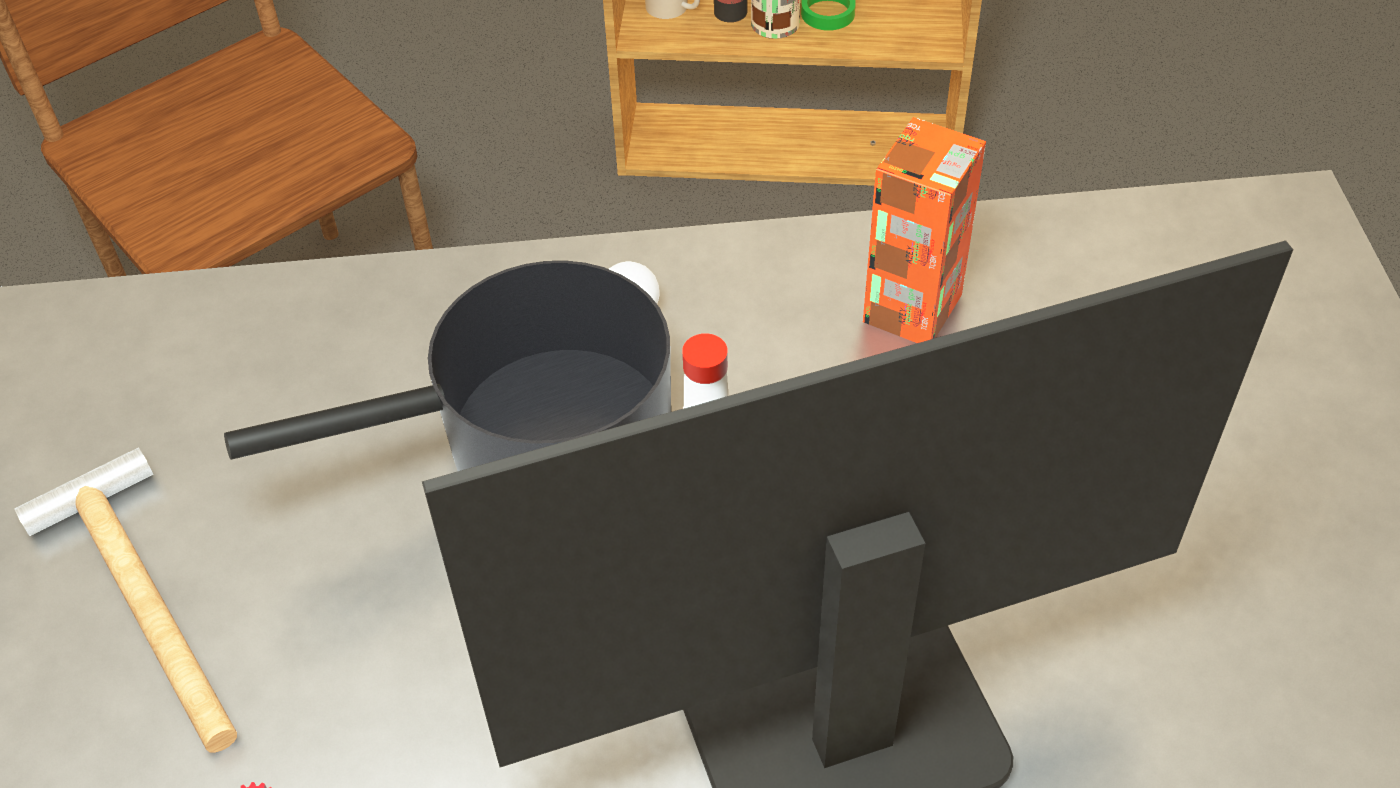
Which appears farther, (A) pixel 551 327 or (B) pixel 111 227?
(B) pixel 111 227

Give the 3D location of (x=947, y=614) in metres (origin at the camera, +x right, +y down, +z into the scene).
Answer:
(0.174, 0.155, 1.091)

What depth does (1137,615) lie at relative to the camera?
1.238m

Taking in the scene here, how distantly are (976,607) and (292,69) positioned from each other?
5.646 ft

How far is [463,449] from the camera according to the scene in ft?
4.180

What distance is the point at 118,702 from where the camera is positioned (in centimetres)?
120.9

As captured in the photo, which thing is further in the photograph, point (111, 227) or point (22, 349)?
point (111, 227)

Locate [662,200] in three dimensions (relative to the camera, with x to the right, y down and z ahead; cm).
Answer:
(-7.0, -36.2, 290.3)

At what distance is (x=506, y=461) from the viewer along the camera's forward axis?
0.809 meters

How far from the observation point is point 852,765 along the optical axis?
1.151 meters

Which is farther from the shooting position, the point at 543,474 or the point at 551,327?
the point at 551,327

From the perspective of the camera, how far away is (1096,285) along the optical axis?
4.813 feet

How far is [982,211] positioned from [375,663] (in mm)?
732

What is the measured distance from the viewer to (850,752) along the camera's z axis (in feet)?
3.755

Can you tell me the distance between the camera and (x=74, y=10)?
225.7 centimetres

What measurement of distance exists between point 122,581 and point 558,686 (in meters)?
0.462

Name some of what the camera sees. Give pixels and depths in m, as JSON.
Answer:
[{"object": "monitor", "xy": [834, 532], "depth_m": 0.959}, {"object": "box", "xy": [921, 229], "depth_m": 1.319}]

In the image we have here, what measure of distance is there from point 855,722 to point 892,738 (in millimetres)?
56
